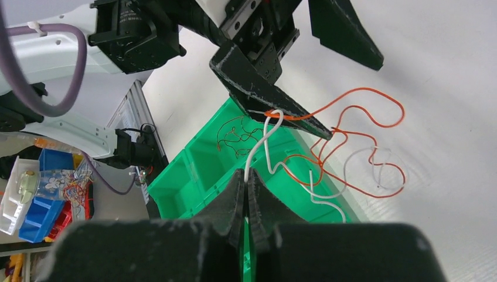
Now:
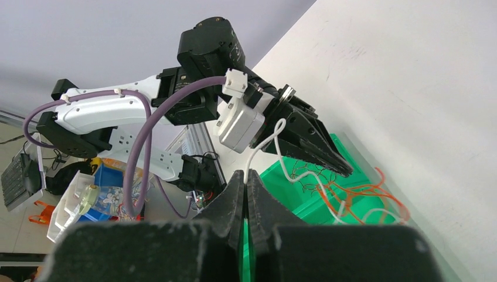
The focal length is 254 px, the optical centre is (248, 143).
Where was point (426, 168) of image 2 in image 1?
[352, 121]
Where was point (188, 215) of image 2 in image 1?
[129, 191]
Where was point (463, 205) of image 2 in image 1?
[386, 159]
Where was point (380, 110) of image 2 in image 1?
[310, 60]
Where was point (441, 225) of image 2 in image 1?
[365, 182]
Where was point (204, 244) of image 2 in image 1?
on the gripper
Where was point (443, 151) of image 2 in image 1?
[369, 101]
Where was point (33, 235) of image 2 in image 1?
out of view
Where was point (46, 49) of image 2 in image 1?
out of view
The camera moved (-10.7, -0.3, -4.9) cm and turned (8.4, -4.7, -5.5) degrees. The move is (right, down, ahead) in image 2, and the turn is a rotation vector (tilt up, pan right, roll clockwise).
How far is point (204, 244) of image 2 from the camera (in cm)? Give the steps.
Match in image 1: it moves with the camera, so can't triangulate
Depth by eye ≈ 3.3 cm
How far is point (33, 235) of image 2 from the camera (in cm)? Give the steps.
Match in image 1: out of view, so can't triangulate
Depth by eye ≈ 225.6 cm
